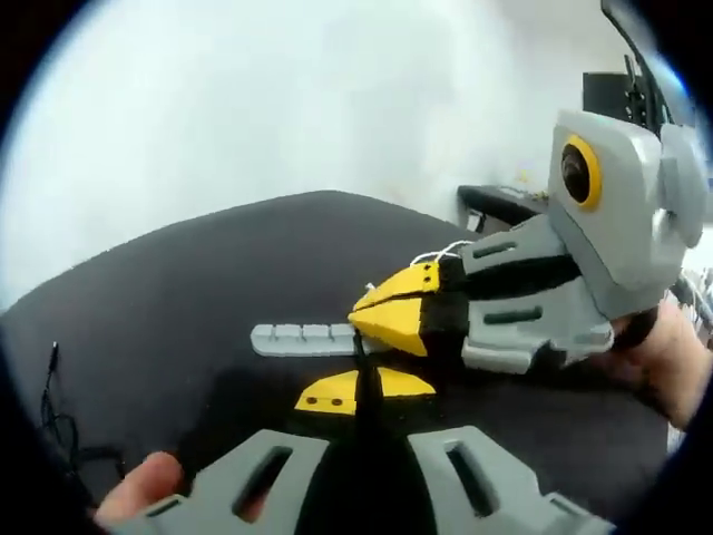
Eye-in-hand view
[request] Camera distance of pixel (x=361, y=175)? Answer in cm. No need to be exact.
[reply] Approx. 57 cm.
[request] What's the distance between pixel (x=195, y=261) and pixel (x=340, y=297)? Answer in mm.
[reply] Approx. 172 mm.
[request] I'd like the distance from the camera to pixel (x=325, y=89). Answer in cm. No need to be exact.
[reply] Approx. 38 cm.
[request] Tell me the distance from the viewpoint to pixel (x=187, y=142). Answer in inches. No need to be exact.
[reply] Approx. 10 in.
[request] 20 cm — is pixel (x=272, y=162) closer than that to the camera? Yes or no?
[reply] No.
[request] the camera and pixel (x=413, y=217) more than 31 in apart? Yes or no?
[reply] No.
